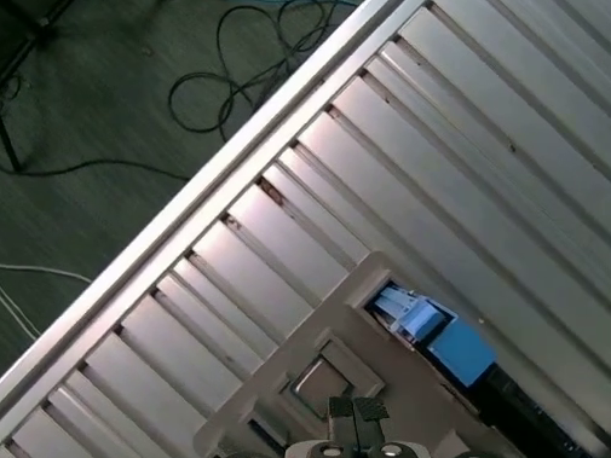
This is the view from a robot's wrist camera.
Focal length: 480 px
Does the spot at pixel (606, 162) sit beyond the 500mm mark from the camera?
no

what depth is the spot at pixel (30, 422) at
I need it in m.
approx. 0.372m

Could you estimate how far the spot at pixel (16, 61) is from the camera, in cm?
approx. 121.0cm

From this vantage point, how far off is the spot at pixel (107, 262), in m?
approx. 1.211m

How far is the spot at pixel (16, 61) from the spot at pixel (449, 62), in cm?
approx. 120.6cm

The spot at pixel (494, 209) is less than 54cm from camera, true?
yes

